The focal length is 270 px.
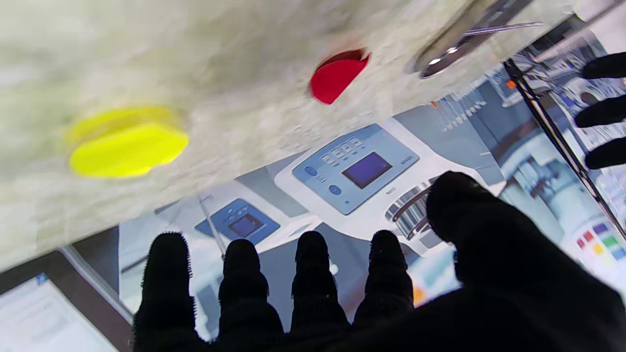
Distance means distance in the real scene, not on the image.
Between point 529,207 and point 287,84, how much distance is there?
1020 mm

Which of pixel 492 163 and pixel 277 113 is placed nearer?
pixel 277 113

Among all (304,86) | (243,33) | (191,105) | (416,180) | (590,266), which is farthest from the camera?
(590,266)

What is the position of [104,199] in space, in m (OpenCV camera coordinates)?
(-0.236, 0.026, 0.302)

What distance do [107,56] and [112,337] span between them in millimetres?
473

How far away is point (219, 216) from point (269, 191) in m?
0.112

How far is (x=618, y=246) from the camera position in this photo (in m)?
1.001

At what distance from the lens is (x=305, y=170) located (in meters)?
0.612

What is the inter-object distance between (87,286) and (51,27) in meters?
0.465

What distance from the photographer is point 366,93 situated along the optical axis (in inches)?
16.87

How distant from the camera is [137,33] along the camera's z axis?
0.138 meters

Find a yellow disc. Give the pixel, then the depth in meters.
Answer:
[128,147], 0.203 meters

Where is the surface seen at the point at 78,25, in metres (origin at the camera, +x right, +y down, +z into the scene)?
(-0.106, -0.069, 0.119)

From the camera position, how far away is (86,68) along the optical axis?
14.1 cm

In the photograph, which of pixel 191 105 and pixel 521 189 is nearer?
pixel 191 105

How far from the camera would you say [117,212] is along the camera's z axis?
36.6 cm

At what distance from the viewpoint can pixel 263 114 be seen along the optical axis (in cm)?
30.9

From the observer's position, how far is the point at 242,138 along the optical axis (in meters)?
0.341
